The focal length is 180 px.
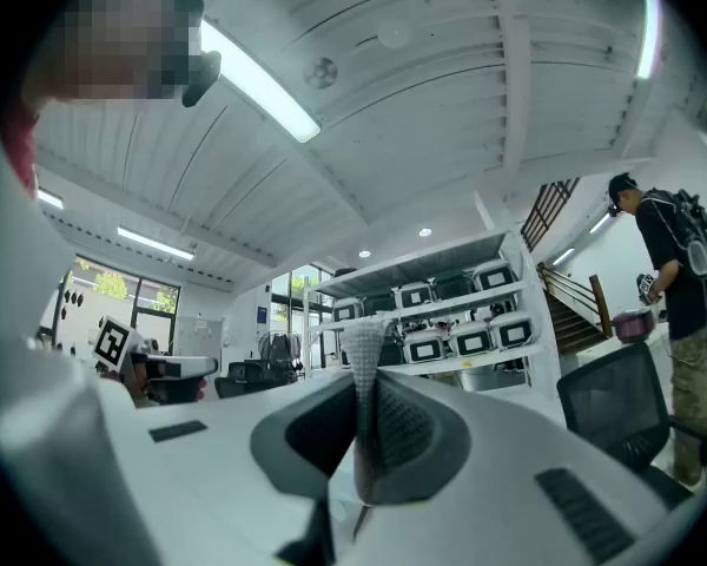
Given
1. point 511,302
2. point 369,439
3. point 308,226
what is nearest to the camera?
point 369,439

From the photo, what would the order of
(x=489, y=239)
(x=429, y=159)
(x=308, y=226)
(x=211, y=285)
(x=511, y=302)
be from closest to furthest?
(x=489, y=239) → (x=511, y=302) → (x=429, y=159) → (x=308, y=226) → (x=211, y=285)

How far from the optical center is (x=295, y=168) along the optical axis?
1593 mm

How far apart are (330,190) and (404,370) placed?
1779 mm

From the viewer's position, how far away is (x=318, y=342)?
637.9 cm

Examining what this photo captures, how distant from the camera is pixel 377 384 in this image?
90 millimetres

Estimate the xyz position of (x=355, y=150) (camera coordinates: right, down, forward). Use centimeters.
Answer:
(0.3, -127.9, 148.0)

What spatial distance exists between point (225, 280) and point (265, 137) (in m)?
3.75

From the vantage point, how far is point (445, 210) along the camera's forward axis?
187.5cm

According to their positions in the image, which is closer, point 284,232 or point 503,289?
point 503,289

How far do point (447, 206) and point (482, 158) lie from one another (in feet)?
2.35

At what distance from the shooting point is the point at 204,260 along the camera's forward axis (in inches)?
115.96

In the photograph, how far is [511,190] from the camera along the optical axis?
4.663ft

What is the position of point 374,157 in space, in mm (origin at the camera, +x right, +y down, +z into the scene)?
(195, -1268, 1564)

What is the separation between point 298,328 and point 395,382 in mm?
6209

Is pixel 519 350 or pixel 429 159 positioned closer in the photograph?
pixel 519 350

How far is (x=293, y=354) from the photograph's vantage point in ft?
16.46

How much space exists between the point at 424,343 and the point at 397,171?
5.806 ft

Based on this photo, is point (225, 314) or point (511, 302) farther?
point (225, 314)

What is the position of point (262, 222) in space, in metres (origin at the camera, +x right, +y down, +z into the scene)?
(-1.285, -0.847, 2.286)

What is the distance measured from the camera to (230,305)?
3894mm

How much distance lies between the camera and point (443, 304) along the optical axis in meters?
1.14

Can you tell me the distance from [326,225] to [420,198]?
4.388 ft
